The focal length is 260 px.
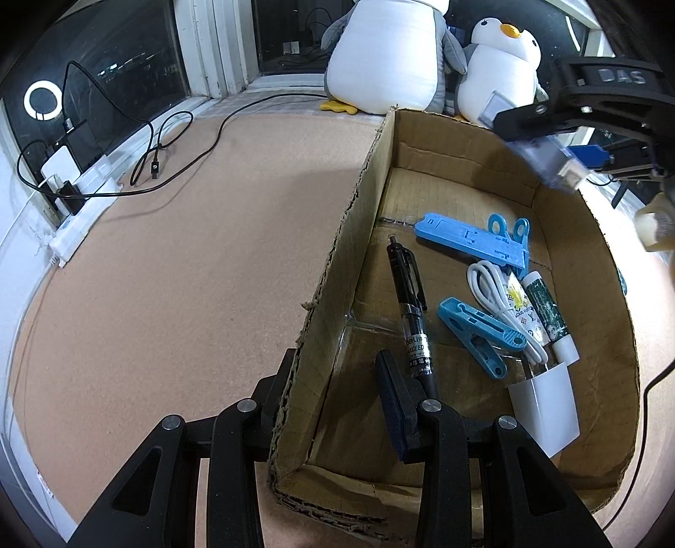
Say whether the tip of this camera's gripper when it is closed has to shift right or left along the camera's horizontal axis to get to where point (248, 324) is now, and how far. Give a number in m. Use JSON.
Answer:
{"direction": "left", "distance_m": 0.054}

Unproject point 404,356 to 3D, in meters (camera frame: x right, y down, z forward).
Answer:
(0.034, 0.037, 0.131)

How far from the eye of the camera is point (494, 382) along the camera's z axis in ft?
0.39

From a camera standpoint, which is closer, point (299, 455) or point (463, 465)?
point (463, 465)

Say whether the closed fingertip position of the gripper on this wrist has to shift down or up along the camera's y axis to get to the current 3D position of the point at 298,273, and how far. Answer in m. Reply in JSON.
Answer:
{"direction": "up", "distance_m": 0.044}

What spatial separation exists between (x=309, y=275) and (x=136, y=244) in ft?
0.56

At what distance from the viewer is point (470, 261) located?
16.4cm

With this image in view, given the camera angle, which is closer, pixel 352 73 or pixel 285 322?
pixel 285 322

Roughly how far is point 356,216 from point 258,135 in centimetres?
24.4

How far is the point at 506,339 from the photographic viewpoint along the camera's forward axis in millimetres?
105

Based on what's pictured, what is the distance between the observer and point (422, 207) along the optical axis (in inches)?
7.46

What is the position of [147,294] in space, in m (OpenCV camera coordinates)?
(-0.144, 0.006, 0.154)

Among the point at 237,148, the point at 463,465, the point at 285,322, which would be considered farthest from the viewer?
the point at 237,148

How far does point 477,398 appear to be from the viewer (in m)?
0.12

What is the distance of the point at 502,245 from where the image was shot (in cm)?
14.6

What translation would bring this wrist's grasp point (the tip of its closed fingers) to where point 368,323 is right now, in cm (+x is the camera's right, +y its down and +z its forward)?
(1.6, -1.5, 1.1)

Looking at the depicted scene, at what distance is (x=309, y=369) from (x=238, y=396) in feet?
0.22

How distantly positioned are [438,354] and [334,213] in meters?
0.12

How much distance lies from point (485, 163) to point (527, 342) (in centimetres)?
17.0

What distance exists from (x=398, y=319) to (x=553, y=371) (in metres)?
0.09

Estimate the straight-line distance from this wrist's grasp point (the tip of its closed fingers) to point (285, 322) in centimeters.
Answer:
3.8

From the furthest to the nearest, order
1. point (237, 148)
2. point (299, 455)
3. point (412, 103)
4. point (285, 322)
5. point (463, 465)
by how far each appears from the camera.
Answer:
point (412, 103) > point (237, 148) > point (285, 322) > point (299, 455) > point (463, 465)

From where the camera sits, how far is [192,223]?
7.48 inches

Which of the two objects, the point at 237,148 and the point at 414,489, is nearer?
the point at 414,489

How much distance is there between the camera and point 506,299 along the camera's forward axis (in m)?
0.13

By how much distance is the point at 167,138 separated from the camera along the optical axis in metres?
0.30

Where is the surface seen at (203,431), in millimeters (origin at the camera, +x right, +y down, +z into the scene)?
(-45, 47, 66)
